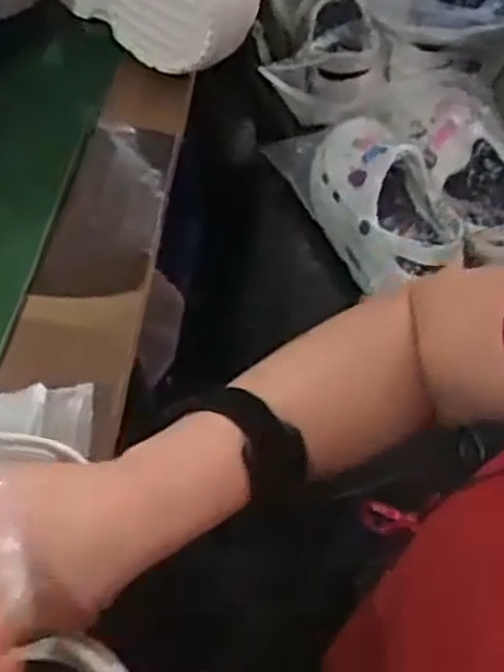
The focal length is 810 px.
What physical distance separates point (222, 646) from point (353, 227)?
514 mm

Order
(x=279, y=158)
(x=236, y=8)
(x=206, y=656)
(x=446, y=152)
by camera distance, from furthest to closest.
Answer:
(x=279, y=158) > (x=446, y=152) > (x=236, y=8) > (x=206, y=656)

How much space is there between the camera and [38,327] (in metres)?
0.615

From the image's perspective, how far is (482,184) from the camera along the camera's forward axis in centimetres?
86.1

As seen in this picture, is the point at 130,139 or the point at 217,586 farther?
the point at 130,139

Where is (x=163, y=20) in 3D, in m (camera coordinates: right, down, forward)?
(-0.078, -0.277, 0.710)

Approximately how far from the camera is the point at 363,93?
1031mm

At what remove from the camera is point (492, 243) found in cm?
83.6

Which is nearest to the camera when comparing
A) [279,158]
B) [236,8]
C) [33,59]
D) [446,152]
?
[236,8]

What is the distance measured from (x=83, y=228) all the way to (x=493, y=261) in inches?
16.77

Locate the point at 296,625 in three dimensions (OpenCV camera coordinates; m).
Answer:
(0.028, 0.181, 0.508)

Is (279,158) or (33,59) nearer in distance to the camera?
(33,59)

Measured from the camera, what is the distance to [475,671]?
29.8 cm

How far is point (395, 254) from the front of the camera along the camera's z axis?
2.778ft

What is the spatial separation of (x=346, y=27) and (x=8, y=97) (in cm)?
45.1

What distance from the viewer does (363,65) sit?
1.026 meters

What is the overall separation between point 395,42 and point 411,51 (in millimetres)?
25

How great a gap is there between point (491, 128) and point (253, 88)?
40.6 centimetres

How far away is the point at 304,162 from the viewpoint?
0.987m

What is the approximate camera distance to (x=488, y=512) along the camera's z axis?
0.322m

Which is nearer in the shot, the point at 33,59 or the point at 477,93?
the point at 33,59

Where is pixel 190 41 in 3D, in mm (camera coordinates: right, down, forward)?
(-53, -256, 701)

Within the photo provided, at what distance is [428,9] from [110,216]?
49.0 cm
